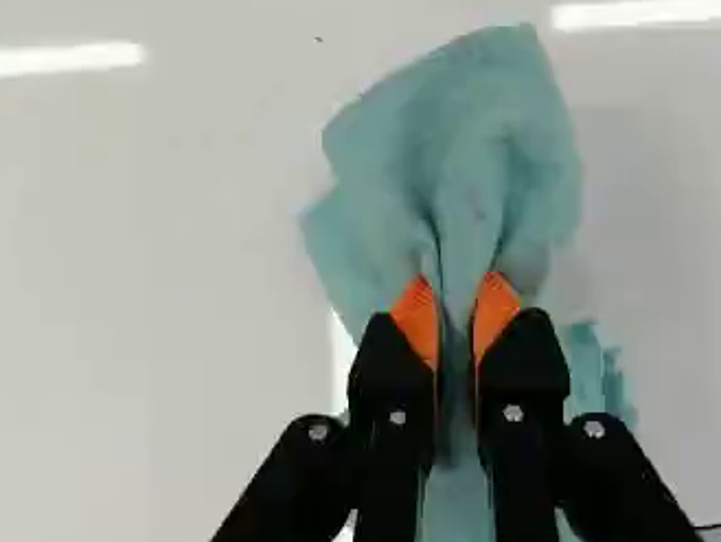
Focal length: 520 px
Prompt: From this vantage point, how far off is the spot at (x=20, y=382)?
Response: approx. 299 millimeters

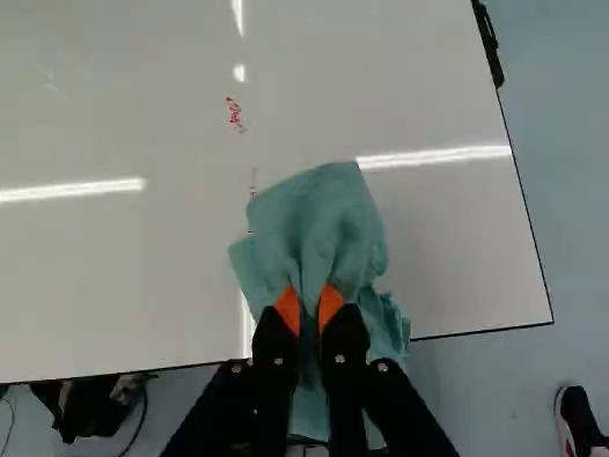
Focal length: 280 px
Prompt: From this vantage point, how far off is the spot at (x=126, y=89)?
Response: approx. 308 millimeters

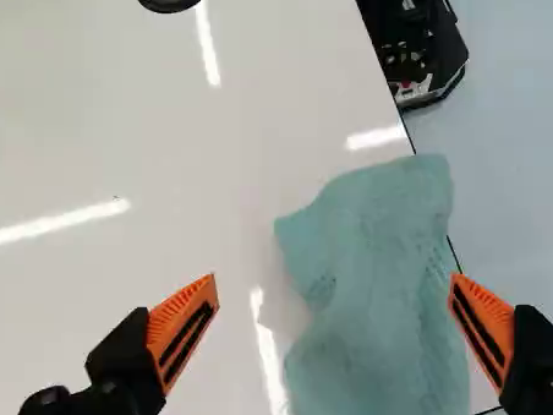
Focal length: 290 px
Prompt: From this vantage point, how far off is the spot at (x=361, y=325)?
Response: approx. 185 millimeters

